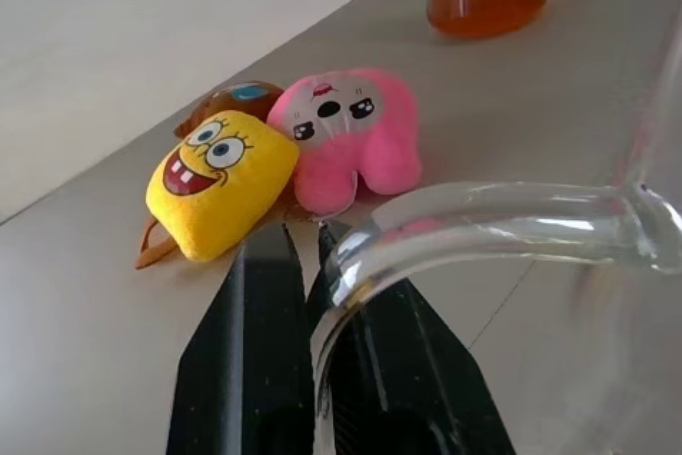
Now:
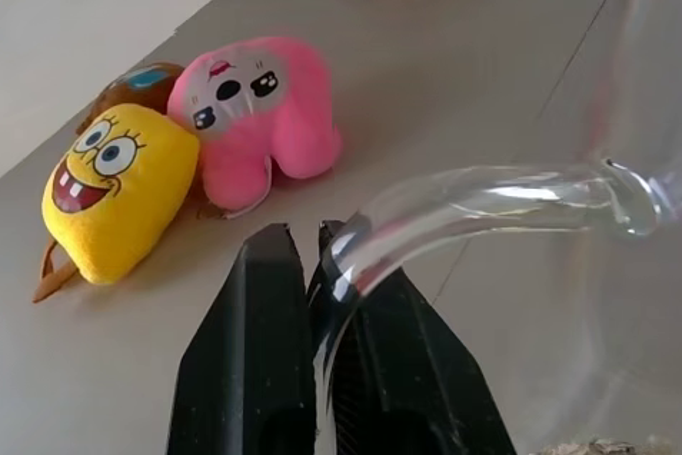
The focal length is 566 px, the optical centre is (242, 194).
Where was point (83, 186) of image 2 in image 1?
[194, 174]
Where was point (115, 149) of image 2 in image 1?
[225, 146]
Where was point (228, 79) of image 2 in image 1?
[329, 100]
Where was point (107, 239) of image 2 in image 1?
[209, 222]
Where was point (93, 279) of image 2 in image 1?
[191, 256]
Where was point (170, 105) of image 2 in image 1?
[271, 117]
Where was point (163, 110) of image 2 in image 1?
[265, 121]
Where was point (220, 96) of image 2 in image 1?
[321, 114]
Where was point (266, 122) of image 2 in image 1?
[359, 141]
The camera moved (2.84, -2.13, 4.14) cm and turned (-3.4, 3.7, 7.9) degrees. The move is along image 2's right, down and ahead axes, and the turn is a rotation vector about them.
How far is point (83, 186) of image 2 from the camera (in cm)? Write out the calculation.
In image 1: (194, 174)
Lens distortion: small
Without the rotation = (194, 174) rotated by (3.4, -3.7, -7.9) degrees = (152, 149)
Parallax in x = 152 − 83 = 69 px
Pixels from centre = 152 − 242 = -90 px
Depth = (focal length × move right − pixels from centre × move ahead) / parallax = (566 × 2.84 − (-90) × 4.14) / 69 = (1607.44 − (-372.6)) / 69 = 1980.04 / 69 = 28.7 cm
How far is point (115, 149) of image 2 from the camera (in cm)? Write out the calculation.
In image 1: (225, 146)
Lens distortion: small
Without the rotation = (225, 146) rotated by (3.4, -3.7, -7.9) degrees = (179, 117)
Parallax in x = 179 − 115 = 64 px
Pixels from centre = 179 − 242 = -63 px
Depth = (focal length × move right − pixels from centre × move ahead) / parallax = (566 × 2.84 − (-63) × 4.14) / 64 = (1607.44 − (-260.82)) / 64 = 1868.26 / 64 = 29.2 cm
